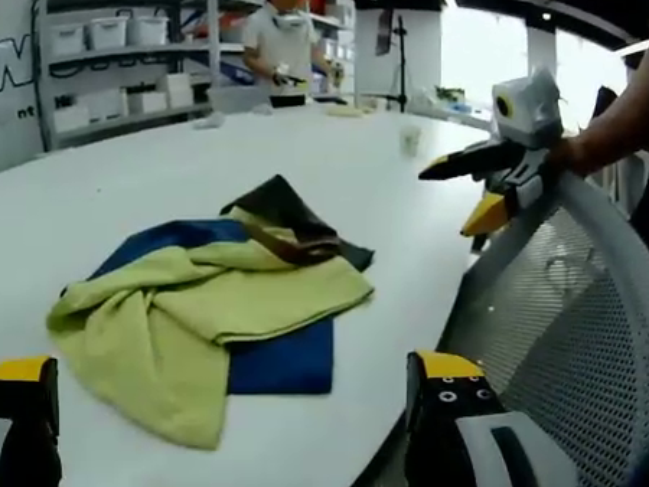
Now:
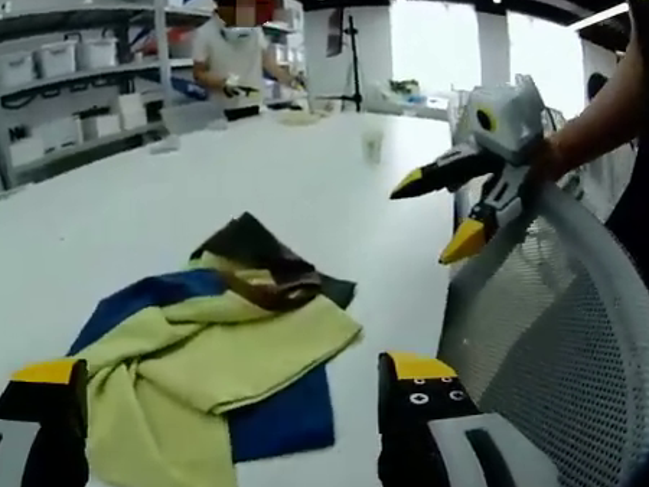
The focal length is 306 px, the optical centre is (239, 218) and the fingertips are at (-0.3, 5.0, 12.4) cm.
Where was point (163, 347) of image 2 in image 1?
[181, 282]
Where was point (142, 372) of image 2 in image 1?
[156, 301]
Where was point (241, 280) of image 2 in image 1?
[265, 234]
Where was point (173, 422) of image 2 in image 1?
[177, 348]
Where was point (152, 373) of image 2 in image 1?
[166, 303]
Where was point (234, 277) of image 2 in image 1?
[259, 230]
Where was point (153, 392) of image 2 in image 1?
[164, 319]
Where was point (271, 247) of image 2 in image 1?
[297, 208]
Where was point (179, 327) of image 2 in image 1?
[200, 267]
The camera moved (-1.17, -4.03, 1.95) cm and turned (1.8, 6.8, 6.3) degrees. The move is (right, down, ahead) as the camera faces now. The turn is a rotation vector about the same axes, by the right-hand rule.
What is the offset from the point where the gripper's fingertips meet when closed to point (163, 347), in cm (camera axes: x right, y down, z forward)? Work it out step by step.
Match in image 1: (181, 282)
Lens distortion: too large to triangulate
Depth by eye: about 25.9 cm
Right of the camera: about -7.0 cm
Down from the camera: about 12.0 cm
Offset = (right, down, depth) - fingertips = (-7.0, 12.0, 25.9) - (-0.3, 5.0, 12.4) = (-6.7, 7.0, 13.5) cm
Would the fingertips close on that exact spot? no
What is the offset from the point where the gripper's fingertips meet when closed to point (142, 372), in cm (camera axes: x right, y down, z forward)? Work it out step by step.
Match in image 1: (156, 301)
Lens distortion: too large to triangulate
Depth by eye: about 23.2 cm
Right of the camera: about -8.4 cm
Down from the camera: about 13.4 cm
Offset = (right, down, depth) - fingertips = (-8.4, 13.4, 23.2) - (-0.3, 5.0, 12.4) = (-8.1, 8.4, 10.8) cm
Would the fingertips close on that exact spot? no
